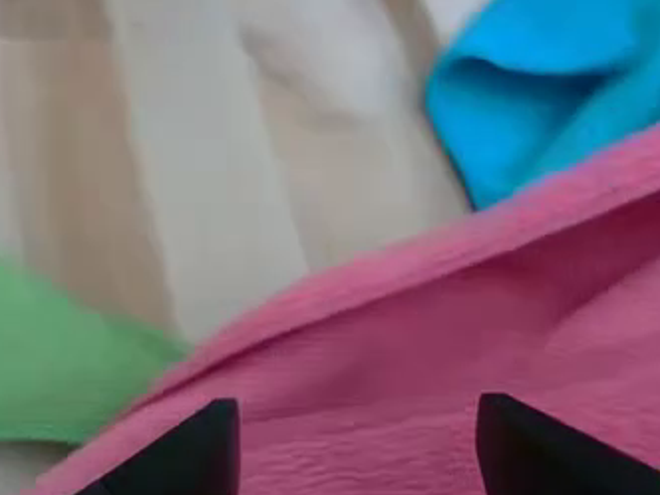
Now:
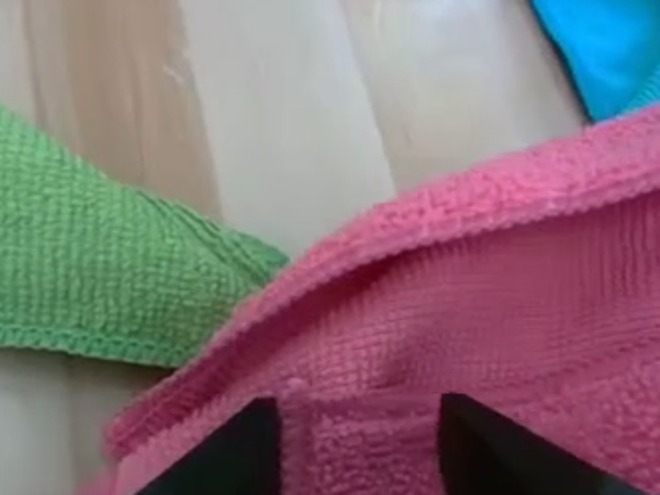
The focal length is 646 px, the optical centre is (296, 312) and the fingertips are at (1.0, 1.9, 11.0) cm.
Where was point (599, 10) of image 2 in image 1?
[488, 128]
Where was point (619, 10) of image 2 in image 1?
[504, 127]
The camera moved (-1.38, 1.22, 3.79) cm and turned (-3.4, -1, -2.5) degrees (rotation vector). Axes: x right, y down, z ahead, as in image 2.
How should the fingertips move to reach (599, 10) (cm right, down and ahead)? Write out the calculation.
In image 1: (488, 128)
Lens distortion: small
Corrected for the turn = (488, 128) rotated by (3.4, 1, 2.5) degrees = (513, 94)
Shift in x = 513 − 599 = -86 px
Pixels from centre = 513 − 296 = 217 px
Depth = (focal length × move right − pixels from centre × move ahead) / shift = (646 × (-1.38) − 217 × 3.79) / (-86) = (-891.48 − 822.43) / (-86) = -1713.91 / (-86) = 19.9 cm
Right of the camera ≈ 9.5 cm
Down from the camera ≈ -9.4 cm
Offset = (right, down, depth) − fingertips = (9.5, -9.4, 19.9) − (1.0, 1.9, 11.0) = (8.5, -11.3, 8.9) cm
Between the fingers? no
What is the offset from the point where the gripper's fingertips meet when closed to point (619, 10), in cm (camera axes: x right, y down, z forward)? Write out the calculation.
In image 1: (504, 127)
Lens distortion: small
Corrected for the turn = (504, 127) rotated by (3.4, 1, 2.5) degrees = (529, 93)
Shift in x = 529 − 619 = -90 px
Pixels from centre = 529 − 296 = 233 px
Depth = (focal length × move right − pixels from centre × move ahead) / shift = (646 × (-1.38) − 233 × 3.79) / (-90) = (-891.48 − 883.07) / (-90) = -1774.55 / (-90) = 19.7 cm
Right of the camera ≈ 10.0 cm
Down from the camera ≈ -9.3 cm
Offset = (right, down, depth) − fingertips = (10.0, -9.3, 19.7) − (1.0, 1.9, 11.0) = (9.0, -11.2, 8.7) cm
Between the fingers? no
